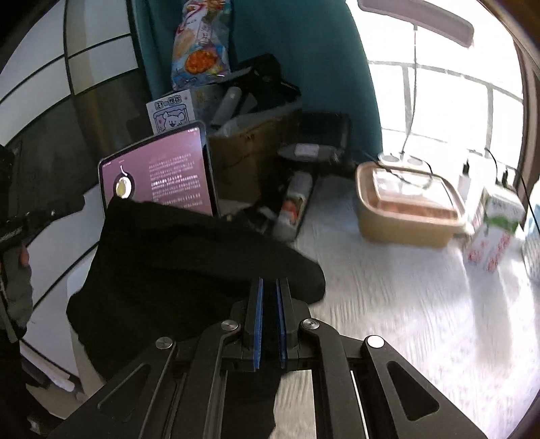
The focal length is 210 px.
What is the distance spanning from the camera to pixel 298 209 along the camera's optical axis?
0.269m

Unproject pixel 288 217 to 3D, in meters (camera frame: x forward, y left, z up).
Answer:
(0.270, -0.027, 0.016)

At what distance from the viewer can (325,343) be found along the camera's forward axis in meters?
0.065

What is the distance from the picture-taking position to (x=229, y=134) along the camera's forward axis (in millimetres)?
280

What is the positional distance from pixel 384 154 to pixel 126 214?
36.9 centimetres

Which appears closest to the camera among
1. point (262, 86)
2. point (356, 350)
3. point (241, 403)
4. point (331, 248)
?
point (356, 350)

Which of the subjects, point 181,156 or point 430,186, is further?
point 181,156

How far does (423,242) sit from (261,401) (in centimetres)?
25.6

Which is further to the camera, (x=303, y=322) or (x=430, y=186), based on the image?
(x=430, y=186)

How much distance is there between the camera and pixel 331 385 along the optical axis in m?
0.046

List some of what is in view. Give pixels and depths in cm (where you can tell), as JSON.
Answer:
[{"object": "pants", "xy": [185, 253]}, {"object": "white quilted table cover", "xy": [405, 320], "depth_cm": 15.3}, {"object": "lidded tan food container", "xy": [405, 209], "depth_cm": 20.9}, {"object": "milk carton", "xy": [496, 230]}, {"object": "tablet", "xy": [162, 178], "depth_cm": 28.8}, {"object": "cardboard box", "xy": [243, 158], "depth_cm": 29.7}]

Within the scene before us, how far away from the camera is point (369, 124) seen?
0.912 feet

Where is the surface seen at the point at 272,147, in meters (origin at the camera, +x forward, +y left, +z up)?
(0.311, -0.008, 0.131)

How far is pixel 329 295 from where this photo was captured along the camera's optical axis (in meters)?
0.197

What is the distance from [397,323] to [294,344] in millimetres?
145

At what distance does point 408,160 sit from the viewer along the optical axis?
26.3cm

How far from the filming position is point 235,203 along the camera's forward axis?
346 millimetres

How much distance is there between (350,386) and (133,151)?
38.7 cm
